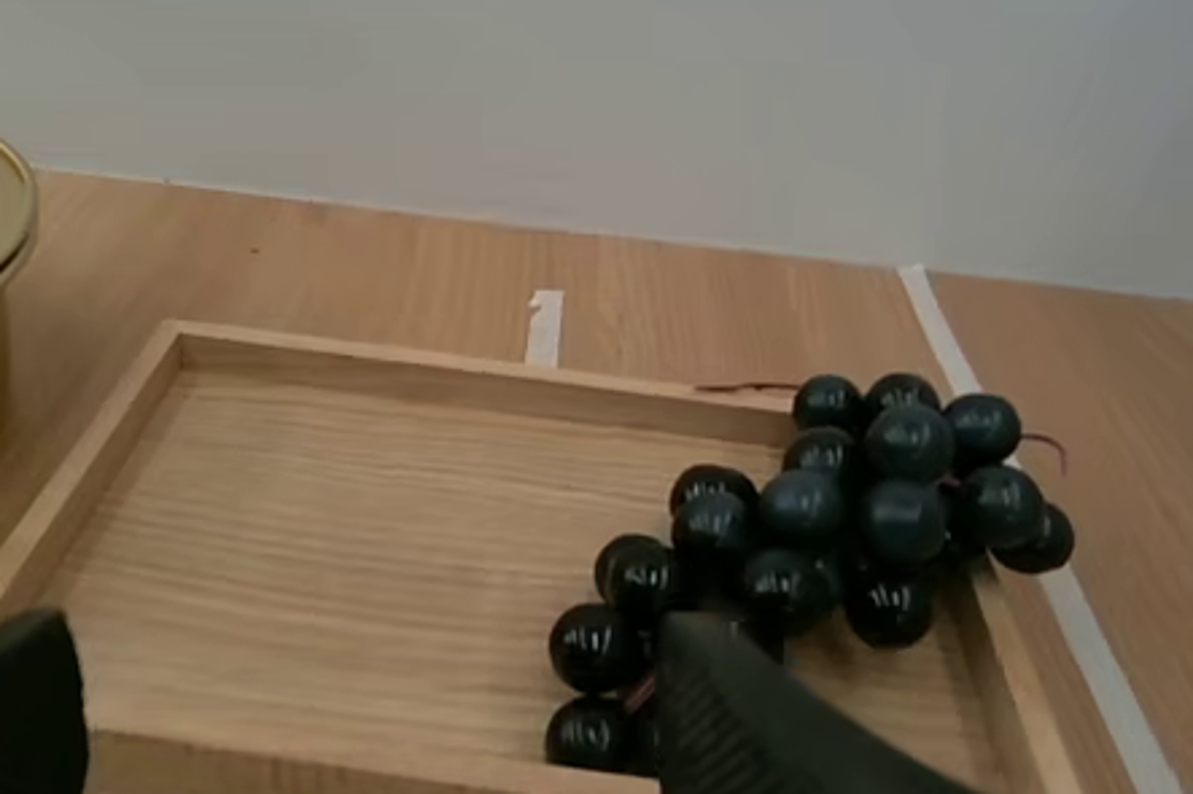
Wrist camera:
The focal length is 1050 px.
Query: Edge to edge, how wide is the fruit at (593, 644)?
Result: 2.0 cm or so.
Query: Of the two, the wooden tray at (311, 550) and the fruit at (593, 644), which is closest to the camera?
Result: That's the fruit.
